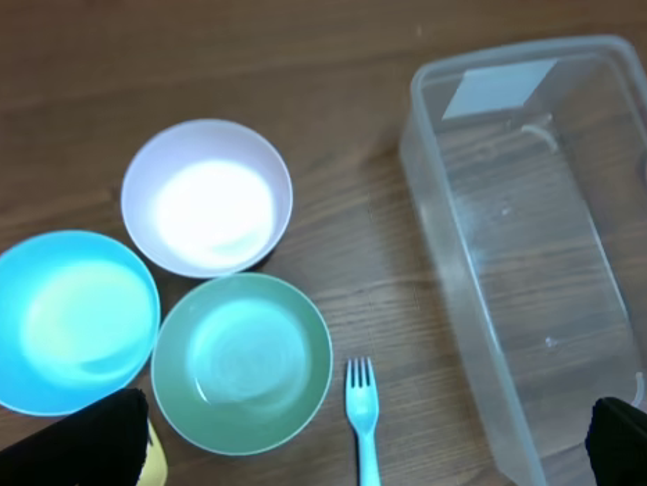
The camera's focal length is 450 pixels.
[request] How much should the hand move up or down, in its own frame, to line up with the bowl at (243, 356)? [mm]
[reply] Down by 153 mm.
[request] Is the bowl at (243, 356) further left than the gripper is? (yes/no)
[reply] Yes.
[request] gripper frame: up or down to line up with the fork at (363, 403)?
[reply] Down.
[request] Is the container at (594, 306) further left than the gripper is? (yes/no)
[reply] No.
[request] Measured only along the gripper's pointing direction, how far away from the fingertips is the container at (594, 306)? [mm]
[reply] 271 mm.
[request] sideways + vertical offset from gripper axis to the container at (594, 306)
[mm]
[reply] Right by 202 mm and down by 150 mm.
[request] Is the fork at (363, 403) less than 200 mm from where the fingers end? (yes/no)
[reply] No.
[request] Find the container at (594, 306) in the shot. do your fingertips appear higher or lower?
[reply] Lower.
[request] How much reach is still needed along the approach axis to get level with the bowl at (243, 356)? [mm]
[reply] 205 mm.
